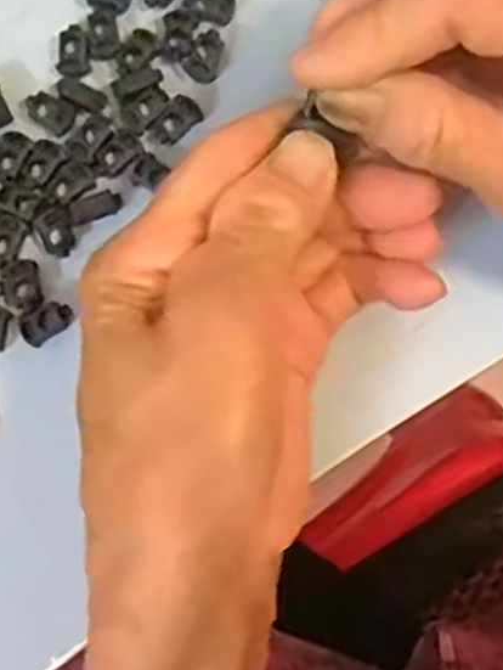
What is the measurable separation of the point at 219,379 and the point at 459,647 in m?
0.199

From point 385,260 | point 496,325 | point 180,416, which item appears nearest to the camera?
point 180,416

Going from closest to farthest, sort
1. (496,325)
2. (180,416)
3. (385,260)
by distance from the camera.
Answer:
(180,416), (385,260), (496,325)

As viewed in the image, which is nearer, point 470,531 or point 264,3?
point 264,3

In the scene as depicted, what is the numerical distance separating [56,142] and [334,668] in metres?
0.240

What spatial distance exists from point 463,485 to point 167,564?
313mm

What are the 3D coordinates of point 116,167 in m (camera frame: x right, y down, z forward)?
(-0.041, -0.050, 0.279)

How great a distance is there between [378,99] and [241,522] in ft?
0.337

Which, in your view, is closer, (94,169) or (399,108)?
(399,108)

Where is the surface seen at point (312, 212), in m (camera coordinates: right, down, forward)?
(0.015, -0.030, 0.229)

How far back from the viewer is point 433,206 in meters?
0.239

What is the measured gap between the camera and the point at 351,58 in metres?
0.216

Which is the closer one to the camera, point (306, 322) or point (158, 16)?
point (306, 322)

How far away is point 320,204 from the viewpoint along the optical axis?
0.230 meters

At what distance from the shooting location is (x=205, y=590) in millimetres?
212

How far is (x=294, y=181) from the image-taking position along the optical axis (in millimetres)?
228

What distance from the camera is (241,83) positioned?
28.0cm

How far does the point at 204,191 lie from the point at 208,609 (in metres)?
0.098

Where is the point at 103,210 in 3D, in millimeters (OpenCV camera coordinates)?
(-43, -36, 273)

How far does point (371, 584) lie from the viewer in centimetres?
46.0

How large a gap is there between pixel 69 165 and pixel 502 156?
0.420ft

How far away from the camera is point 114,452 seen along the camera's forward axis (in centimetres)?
21.3

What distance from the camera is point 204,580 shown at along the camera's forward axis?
0.692 ft
